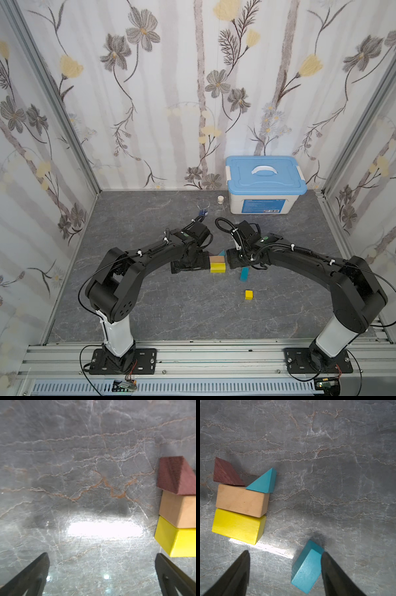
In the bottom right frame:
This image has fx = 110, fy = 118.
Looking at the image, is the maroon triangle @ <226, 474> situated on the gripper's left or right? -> Left.
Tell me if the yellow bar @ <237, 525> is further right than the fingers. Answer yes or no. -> No.
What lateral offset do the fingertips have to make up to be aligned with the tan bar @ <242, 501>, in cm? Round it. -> Left: 5 centimetres.
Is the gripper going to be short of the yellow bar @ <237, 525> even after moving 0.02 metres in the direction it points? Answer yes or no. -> Yes.
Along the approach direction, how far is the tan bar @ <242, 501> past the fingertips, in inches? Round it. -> 2 inches.
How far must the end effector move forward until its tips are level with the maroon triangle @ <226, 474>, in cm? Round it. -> 7 centimetres.
